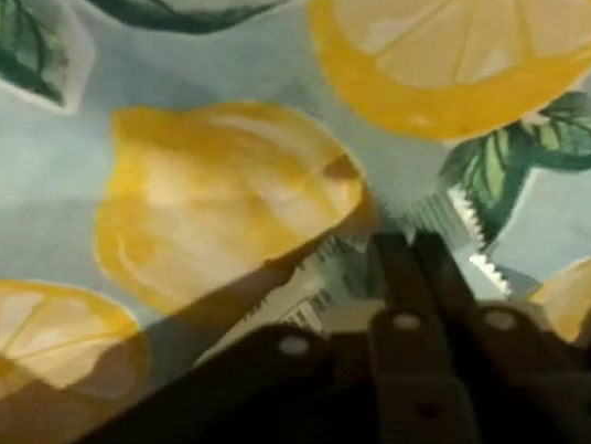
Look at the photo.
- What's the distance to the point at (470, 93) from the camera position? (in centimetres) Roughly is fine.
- 18 cm
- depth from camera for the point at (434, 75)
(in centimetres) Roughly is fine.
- 18 cm
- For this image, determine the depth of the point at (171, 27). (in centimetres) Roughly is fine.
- 15 cm
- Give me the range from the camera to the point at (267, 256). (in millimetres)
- 199 mm
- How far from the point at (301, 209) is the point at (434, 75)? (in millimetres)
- 44 mm
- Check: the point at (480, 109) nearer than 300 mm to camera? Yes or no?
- yes
